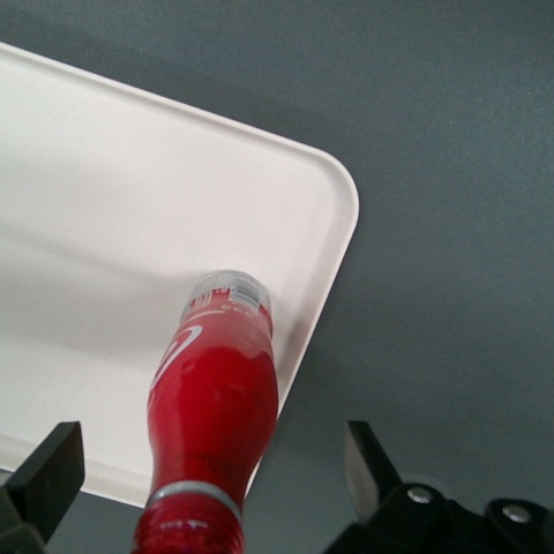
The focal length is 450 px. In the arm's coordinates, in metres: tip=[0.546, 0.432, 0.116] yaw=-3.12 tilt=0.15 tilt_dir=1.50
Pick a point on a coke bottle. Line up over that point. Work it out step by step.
Coke bottle: at (215, 392)
Where the gripper would land: (209, 430)
Gap right in the picture: about 0.003 m
Gap up in the picture: about 0.016 m
Picture right, in the arm's axes = (cos(yaw), sin(yaw)) = (cos(-3.12), sin(-3.12)) = (-1.000, -0.022)
Picture up, in the arm's axes = (-sin(yaw), cos(yaw)) = (0.022, -1.000)
Move = gap right * picture right + gap up * picture up = 0.003 * (-1.000, -0.022) + 0.016 * (0.022, -1.000) = (-0.003, -0.016) m
Goal = tip + move = (0.546, 0.432) + (-0.003, -0.016) = (0.543, 0.416) m
Distance to move = sqrt((-0.003)^2 + (-0.016)^2) = 0.016 m
Already lined up (within 0.02 m)? 0.016 < 0.02, so yes
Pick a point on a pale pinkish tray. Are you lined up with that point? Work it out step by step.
Pale pinkish tray: at (36, 231)
Where the gripper would land: (209, 430)
Gap right in the picture: about -0.112 m
Gap up in the picture: about 0.050 m
Picture right, in the arm's axes = (cos(yaw), sin(yaw)) = (cos(-3.12), sin(-3.12)) = (-1.000, -0.022)
Picture up, in the arm's axes = (-sin(yaw), cos(yaw)) = (0.022, -1.000)
Move = gap right * picture right + gap up * picture up = -0.112 * (-1.000, -0.022) + 0.050 * (0.022, -1.000) = (0.113, -0.048) m
Goal = tip + move = (0.546, 0.432) + (0.113, -0.048) = (0.659, 0.384) m
Distance to move = sqrt(0.113^2 + (-0.048)^2) = 0.123 m
Lined up (within 0.02 m)? 0.123 >= 0.02, so no
